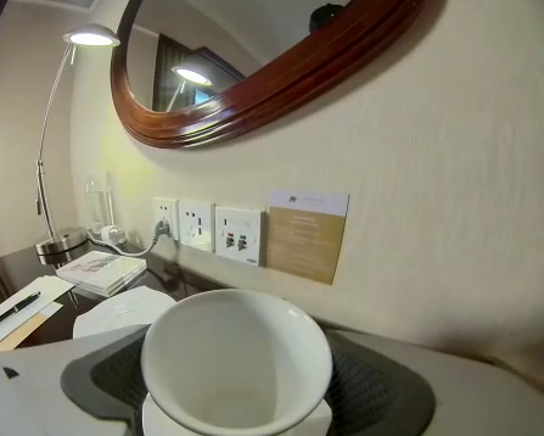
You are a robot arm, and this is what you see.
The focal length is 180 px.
What's the distance to the white cup seen at <233, 365> from the camera position? A rough figure will do. Answer in a sentence. Looking through the camera, the white cup seen at <233, 365> is about 74 millimetres away.
How much is the distance from the tan card seen at <306, 236> to the white cup seen at <233, 365>? A rough figure will do. Answer in a sentence. The white cup seen at <233, 365> lies at a distance from the tan card seen at <306, 236> of about 187 millimetres.
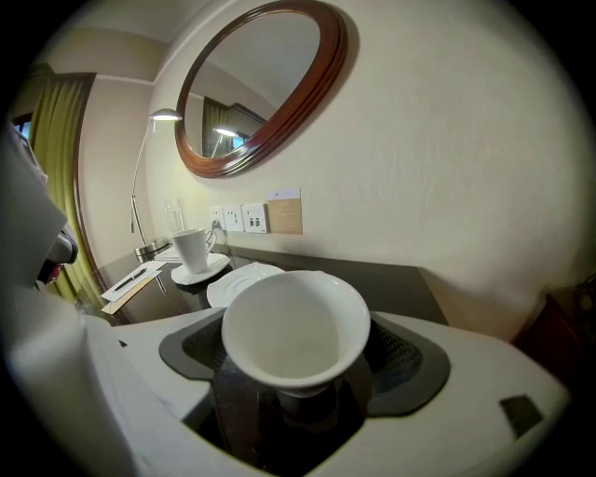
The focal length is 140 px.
What's the distance to the point at <212, 333> from the camera position? A rough figure will do. Answer in a sentence. Looking through the camera, the point at <212, 333> is about 61 millimetres away.
How much is the distance from the point at <212, 333> to the cup seen at <296, 327>? A rough figure will do. Answer in a sentence. The cup seen at <296, 327> lies at a distance from the point at <212, 333> of about 53 millimetres.
